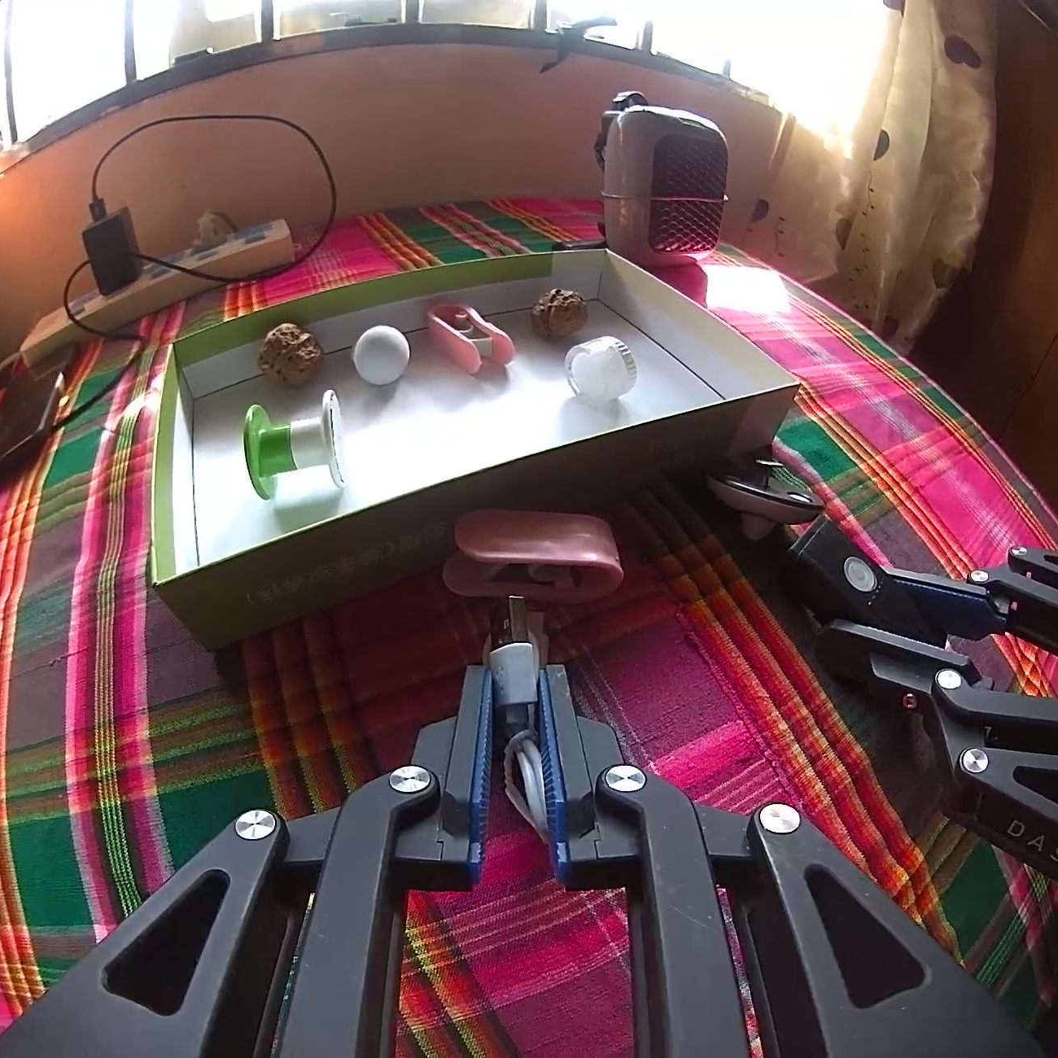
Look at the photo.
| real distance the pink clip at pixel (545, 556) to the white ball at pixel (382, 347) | 12.7 cm. |
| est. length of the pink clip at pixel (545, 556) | 4.4 cm. |
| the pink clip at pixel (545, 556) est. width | 2.5 cm. |
